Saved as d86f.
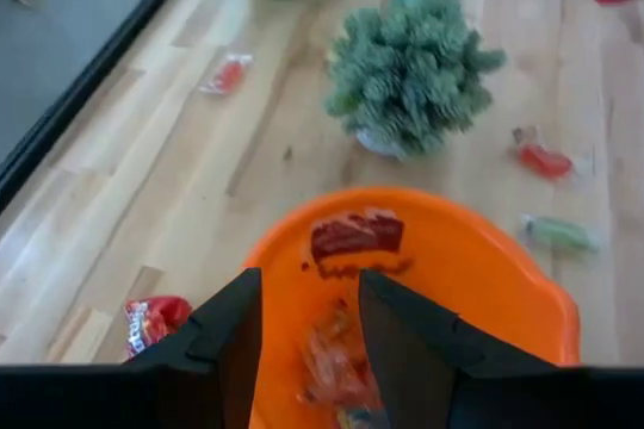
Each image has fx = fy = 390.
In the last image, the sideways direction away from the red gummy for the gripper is left.
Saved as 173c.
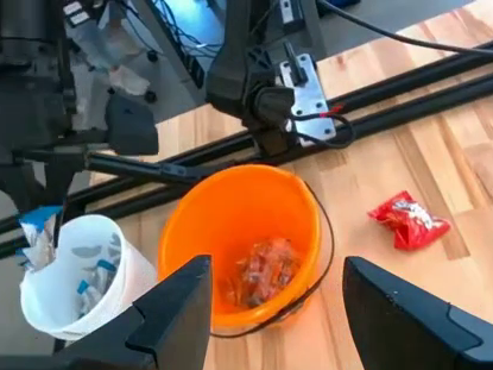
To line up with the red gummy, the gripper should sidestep right.
